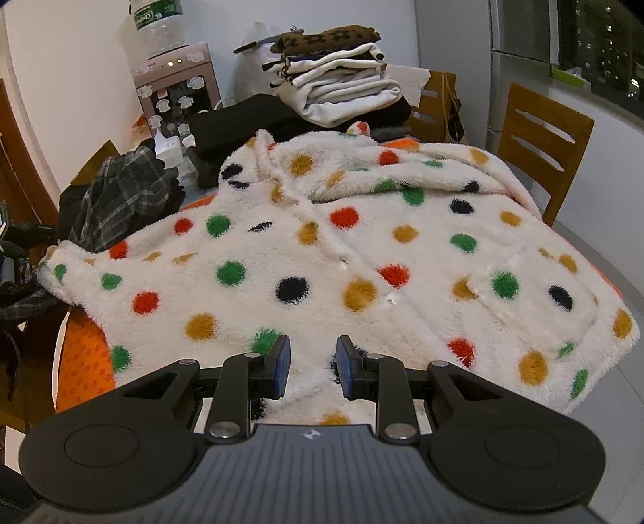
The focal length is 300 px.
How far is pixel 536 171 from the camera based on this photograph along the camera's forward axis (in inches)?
32.73

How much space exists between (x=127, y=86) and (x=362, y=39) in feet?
2.995

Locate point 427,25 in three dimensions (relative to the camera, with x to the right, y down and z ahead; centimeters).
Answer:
(57.4, -120.6, 103.4)

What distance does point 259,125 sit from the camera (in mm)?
542

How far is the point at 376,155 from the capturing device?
45.5 centimetres

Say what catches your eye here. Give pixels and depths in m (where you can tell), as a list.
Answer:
- orange mat [85,359]: 0.316 m
- water dispenser [177,93]

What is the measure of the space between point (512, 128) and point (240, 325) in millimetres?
1203

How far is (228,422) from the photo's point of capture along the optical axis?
5.8cm

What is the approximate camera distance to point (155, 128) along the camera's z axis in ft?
2.720

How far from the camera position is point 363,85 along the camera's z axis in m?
0.568

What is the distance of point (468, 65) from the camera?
3.226 ft

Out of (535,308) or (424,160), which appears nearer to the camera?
(535,308)

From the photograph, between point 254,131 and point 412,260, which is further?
point 254,131

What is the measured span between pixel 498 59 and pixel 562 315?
1.199 meters

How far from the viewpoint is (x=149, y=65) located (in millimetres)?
685

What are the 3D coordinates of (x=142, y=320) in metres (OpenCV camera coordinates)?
(-0.198, 0.061, 0.305)

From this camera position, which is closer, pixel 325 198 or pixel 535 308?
pixel 535 308

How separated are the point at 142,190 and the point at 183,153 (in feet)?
1.341
